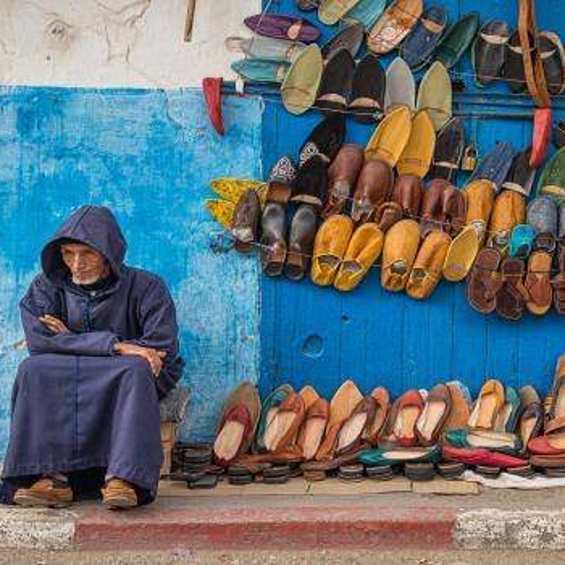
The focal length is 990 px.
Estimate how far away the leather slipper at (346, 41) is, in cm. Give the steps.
Opposite edges: (323, 45), (362, 45)
Actual size parallel to the image plane ≈ 18.9 cm
Apparent size = 362 - 323 = 39 px
Distance = focal length * actual size / apparent size = 990 * 18.9 / 39 = 479.8 cm
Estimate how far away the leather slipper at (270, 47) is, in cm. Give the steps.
Opposite edges: (225, 41), (299, 52)
Actual size parallel to the image plane ≈ 36.2 cm
Apparent size = sqrt((299 - 225)^2 + (52 - 41)^2) = 75 px
Distance = focal length * actual size / apparent size = 990 * 36.2 / 75 = 477.8 cm
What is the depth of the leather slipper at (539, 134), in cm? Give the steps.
Opposite edges: (543, 108), (537, 166)
Actual size parallel to the image plane ≈ 28.7 cm
Apparent size = sqrt((543 - 537)^2 + (166 - 108)^2) = 58 px
Distance = focal length * actual size / apparent size = 990 * 28.7 / 58 = 489.9 cm
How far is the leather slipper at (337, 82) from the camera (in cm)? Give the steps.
Opposite edges: (344, 48), (328, 115)
Actual size parallel to the image plane ≈ 33.3 cm
Apparent size = sqrt((344 - 328)^2 + (115 - 48)^2) = 69 px
Distance = focal length * actual size / apparent size = 990 * 33.3 / 69 = 477.8 cm
